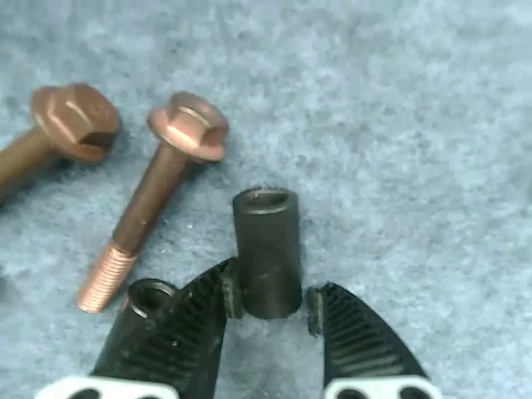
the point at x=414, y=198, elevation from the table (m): 0.000
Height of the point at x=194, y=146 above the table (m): 0.015
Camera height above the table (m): 0.097
